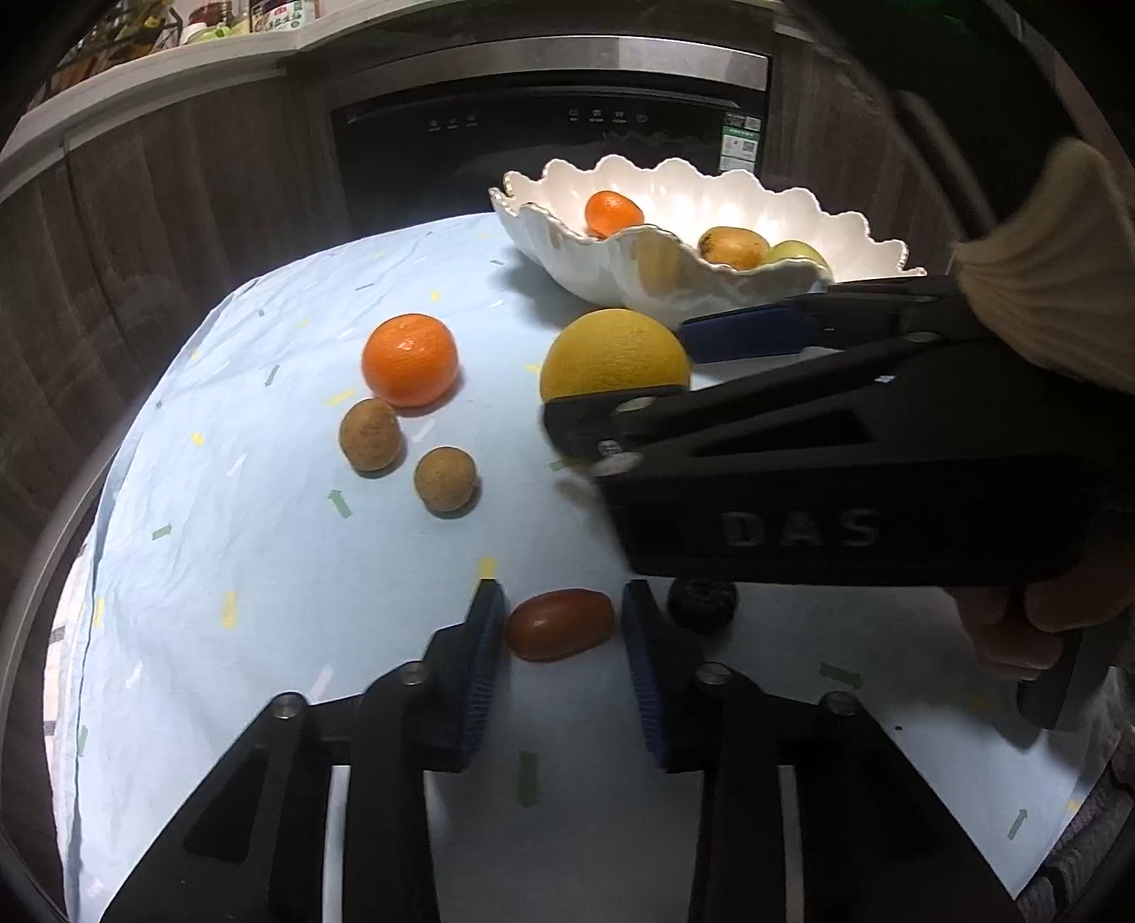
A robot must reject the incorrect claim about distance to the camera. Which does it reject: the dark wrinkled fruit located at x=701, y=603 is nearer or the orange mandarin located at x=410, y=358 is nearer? the orange mandarin is nearer
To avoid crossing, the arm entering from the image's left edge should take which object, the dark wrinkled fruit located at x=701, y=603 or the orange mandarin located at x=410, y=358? the orange mandarin
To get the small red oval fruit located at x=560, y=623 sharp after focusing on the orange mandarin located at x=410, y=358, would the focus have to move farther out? no
